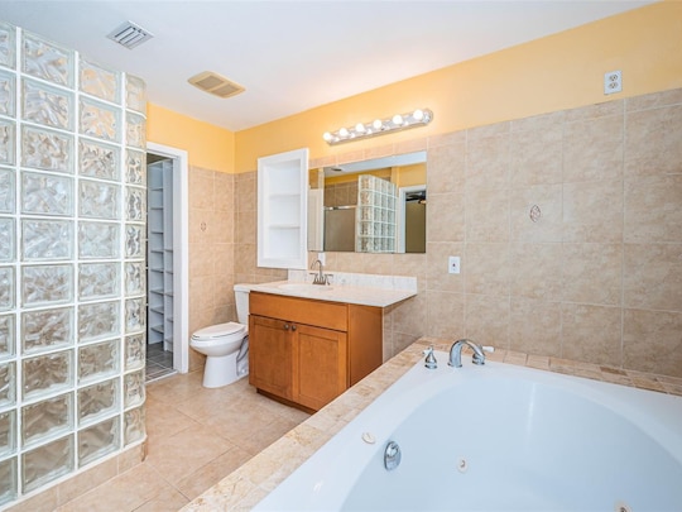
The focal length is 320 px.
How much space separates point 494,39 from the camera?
185cm

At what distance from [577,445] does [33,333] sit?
89.8 inches

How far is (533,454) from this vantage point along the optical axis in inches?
56.6

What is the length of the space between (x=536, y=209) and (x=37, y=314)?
2459mm

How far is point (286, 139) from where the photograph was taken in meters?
2.85

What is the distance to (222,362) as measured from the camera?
8.63 feet

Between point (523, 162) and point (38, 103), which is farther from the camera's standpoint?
point (523, 162)

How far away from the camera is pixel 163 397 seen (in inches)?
94.6

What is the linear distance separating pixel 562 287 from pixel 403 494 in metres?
1.33

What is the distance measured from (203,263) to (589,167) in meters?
2.88

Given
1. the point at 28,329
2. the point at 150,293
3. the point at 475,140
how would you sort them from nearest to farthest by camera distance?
the point at 28,329
the point at 475,140
the point at 150,293

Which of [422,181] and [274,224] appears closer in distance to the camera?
[422,181]

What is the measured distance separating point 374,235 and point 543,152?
111cm

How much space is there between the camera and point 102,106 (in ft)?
4.80

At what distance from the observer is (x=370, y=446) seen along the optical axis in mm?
1023

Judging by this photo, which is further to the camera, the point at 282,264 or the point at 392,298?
the point at 282,264

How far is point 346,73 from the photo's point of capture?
85.1 inches

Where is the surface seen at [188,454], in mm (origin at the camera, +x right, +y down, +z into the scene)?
(-868, 1121, 1772)

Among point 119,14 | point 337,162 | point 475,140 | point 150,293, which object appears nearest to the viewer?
point 119,14

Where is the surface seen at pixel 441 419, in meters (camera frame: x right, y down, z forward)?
(0.42, 0.69, 1.40)

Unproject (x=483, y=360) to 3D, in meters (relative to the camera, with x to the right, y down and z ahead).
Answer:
(0.70, 0.52, 1.67)

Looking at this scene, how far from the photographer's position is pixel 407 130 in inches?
88.6

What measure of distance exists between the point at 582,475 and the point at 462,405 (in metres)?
0.47
